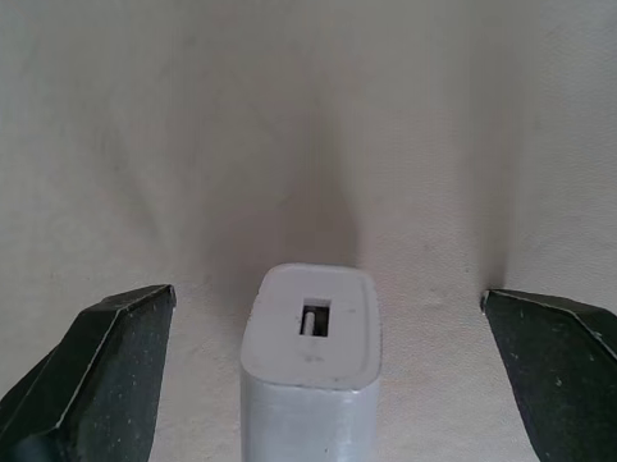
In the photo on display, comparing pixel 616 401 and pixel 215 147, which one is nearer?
pixel 616 401

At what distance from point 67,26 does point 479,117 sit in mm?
78

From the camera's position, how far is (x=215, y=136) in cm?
10.0

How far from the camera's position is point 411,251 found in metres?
0.11

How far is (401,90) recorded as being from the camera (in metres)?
0.09

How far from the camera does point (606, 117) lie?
96mm

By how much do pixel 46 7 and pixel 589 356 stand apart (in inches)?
4.25

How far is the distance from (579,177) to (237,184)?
0.07m

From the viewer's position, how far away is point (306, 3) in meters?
0.09

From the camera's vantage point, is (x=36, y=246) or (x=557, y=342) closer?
(x=557, y=342)

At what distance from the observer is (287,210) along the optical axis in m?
0.10

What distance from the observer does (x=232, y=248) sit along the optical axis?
0.364ft

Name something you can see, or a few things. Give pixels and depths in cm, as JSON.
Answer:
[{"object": "white charger", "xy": [310, 367], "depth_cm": 7.7}]

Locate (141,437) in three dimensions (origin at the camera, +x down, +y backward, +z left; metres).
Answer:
(0.034, -0.081, 0.027)

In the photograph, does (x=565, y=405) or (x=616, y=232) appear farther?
(x=616, y=232)

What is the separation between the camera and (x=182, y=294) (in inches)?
4.61

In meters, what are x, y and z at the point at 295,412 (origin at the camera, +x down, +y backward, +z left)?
(0.027, -0.075, 0.002)
